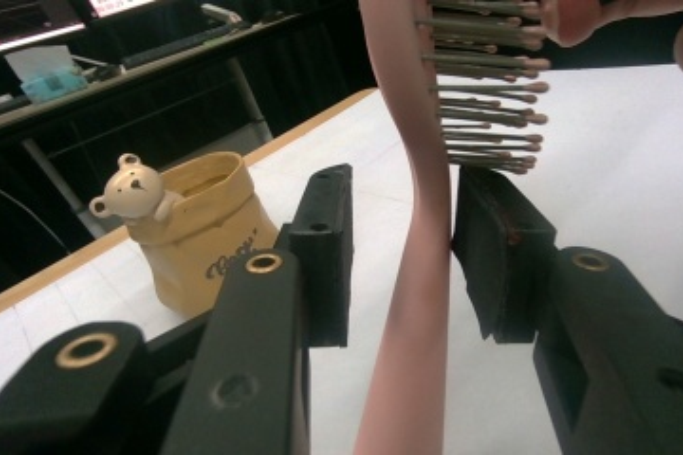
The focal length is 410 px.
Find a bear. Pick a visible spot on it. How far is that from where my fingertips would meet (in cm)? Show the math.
Where the fingertips would meet: pixel (402, 210), depth: about 10.8 cm
Bear: pixel (135, 198), depth: about 20.3 cm
Forward = object depth - fingertip depth = 20.3 - 10.8 = 9.5 cm
Right of the fingertips: about -12.8 cm
Down from the fingertips: about -1.0 cm
Straight-line distance = sqrt(forward^2 + right^2 + down^2) = sqrt(9.5^2 + (-12.8)^2 + (-1.0)^2) = 16.0 cm
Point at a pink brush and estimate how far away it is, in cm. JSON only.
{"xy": [452, 112], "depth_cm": 9.2}
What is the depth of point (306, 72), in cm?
180.8
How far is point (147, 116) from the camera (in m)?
1.57
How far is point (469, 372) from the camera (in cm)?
18.1
